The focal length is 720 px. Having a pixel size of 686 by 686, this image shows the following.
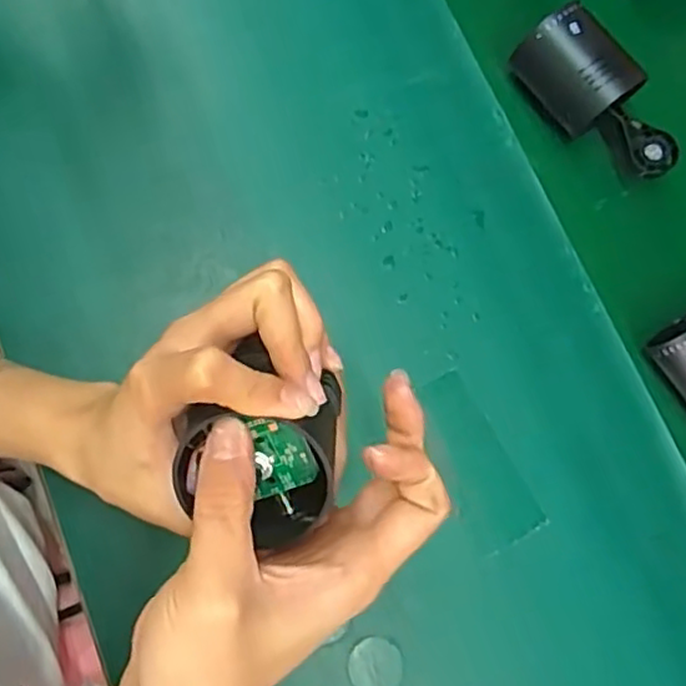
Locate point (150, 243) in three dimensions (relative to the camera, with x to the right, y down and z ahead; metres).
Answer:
(-0.123, -0.064, 0.449)

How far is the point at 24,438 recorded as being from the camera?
315mm

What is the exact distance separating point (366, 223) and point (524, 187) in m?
0.10

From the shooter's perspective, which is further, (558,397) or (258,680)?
(558,397)

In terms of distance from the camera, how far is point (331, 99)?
0.46 meters

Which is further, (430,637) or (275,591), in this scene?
(430,637)

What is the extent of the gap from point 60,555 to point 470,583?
26.1 cm

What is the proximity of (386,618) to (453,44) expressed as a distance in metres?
0.36

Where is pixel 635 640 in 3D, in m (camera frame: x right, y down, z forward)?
(0.162, 0.164, 0.432)

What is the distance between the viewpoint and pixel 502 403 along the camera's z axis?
0.44 m

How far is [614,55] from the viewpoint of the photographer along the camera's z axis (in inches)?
17.07

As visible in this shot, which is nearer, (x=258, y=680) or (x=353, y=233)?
(x=258, y=680)

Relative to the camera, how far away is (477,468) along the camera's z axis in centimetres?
43.2

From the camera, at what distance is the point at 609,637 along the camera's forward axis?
1.417 ft

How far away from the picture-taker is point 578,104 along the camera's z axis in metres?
0.44

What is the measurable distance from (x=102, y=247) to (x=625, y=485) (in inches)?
13.75

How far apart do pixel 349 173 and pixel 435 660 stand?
28.5cm

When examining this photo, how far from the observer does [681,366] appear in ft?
1.39

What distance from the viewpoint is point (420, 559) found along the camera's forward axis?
42.1cm

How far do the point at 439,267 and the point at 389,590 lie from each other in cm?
18.9

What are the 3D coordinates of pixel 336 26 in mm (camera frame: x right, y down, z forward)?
(-4, -213, 469)
